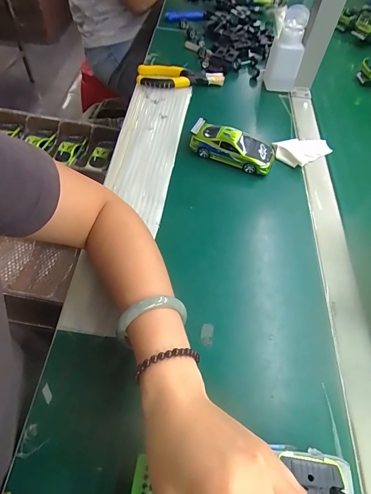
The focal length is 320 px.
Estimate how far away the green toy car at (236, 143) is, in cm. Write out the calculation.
Opposite edges: (190, 133), (273, 162)
Physical size across the view ≈ 13.9 cm
Apparent size = √((273 − 190)² + (162 − 133)²) = 88 px
Distance = focal length × physical size ÷ apparent size = 320 × 13.9 ÷ 88 = 50.5 cm
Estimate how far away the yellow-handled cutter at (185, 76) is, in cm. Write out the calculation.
Opposite edges: (137, 74), (224, 81)
Physical size across the view ≈ 17.1 cm
Apparent size = √((224 − 137)² + (81 − 74)²) = 87 px
Distance = focal length × physical size ÷ apparent size = 320 × 17.1 ÷ 87 = 62.9 cm
